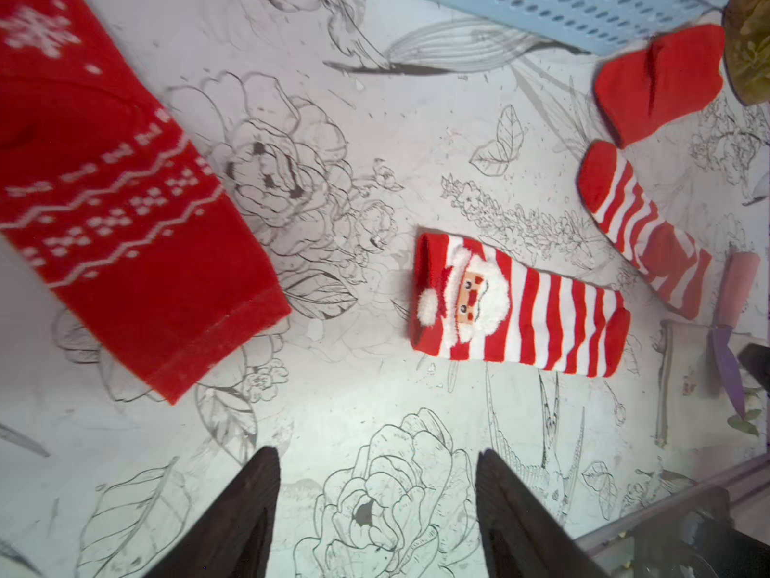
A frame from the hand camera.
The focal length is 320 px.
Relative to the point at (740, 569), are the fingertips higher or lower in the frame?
higher

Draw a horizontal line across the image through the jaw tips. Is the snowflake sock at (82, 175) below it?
no

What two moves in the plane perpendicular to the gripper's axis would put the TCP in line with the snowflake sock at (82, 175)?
129 mm to the left, 64 mm up

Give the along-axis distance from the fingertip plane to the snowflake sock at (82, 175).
~83 mm

